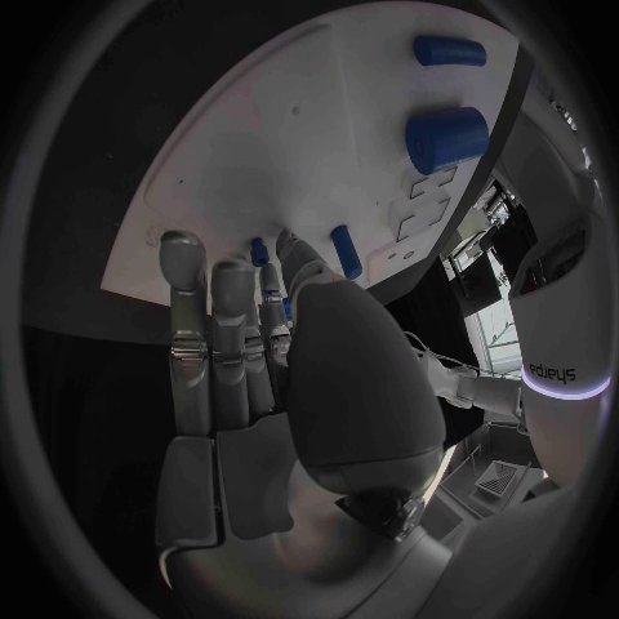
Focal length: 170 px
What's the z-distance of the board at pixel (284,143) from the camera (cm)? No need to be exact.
7 cm
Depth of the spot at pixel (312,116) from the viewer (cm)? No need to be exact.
6 cm
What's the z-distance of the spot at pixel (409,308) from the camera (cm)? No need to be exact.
133 cm
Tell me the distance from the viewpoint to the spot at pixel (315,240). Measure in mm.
149 mm
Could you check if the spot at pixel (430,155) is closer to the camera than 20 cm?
Yes
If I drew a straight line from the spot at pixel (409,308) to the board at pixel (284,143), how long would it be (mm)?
1548 mm
